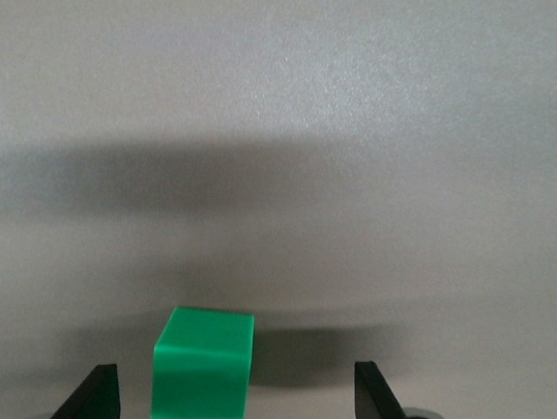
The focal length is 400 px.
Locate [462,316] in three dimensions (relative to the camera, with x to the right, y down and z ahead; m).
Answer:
(0.079, 0.046, 0.174)

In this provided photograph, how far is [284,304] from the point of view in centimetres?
17.0

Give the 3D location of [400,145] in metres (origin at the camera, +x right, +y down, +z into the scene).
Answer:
(0.048, -0.025, 0.160)

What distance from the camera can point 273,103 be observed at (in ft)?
0.507

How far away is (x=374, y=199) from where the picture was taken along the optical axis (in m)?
0.163

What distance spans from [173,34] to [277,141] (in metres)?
0.055

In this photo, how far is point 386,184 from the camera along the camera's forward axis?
0.162 m

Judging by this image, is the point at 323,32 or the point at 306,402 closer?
the point at 323,32

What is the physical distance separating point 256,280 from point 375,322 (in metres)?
0.055

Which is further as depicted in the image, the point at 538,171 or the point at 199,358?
the point at 538,171

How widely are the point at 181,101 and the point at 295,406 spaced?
0.461 feet

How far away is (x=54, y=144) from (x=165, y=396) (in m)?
0.105

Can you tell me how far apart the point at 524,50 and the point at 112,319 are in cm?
19.6

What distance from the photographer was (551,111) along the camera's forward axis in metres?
0.159

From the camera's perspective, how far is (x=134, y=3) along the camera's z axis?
0.479 feet

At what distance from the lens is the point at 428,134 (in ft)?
0.522

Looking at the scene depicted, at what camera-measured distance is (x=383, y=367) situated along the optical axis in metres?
0.177

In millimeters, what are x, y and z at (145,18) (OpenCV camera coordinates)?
(-49, -70, 147)

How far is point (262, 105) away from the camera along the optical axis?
155 mm

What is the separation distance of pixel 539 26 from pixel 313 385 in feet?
0.555

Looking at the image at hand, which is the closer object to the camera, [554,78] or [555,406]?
[554,78]
